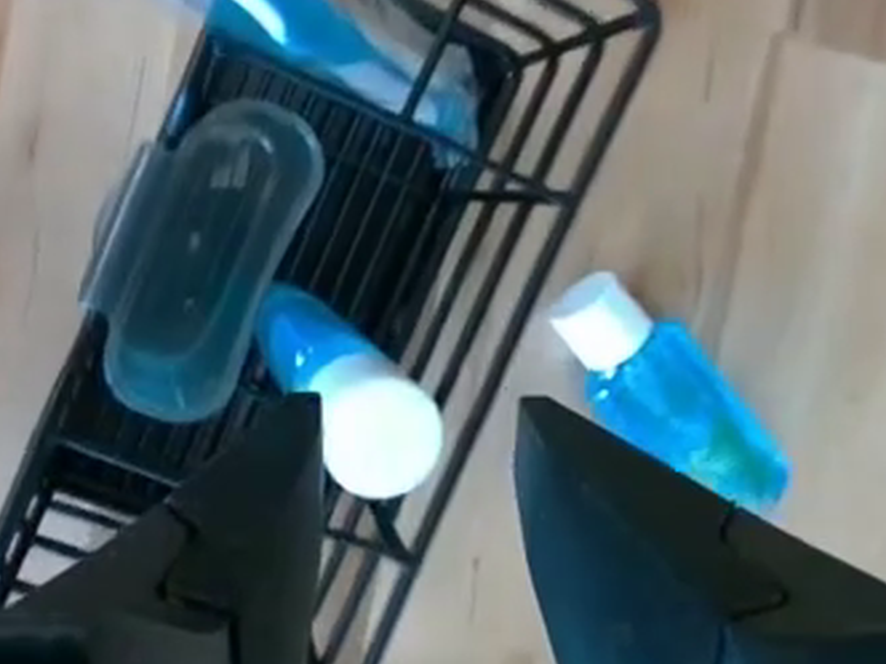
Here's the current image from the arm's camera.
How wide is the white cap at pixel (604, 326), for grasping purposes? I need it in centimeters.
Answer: Best guess: 2.3 cm.
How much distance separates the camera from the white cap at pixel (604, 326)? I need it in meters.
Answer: 0.251 m from the camera.
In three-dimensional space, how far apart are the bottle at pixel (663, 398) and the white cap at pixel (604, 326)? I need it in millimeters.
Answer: I'd say 29 mm.
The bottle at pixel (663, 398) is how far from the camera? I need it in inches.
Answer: Somewhere near 10.1 in.
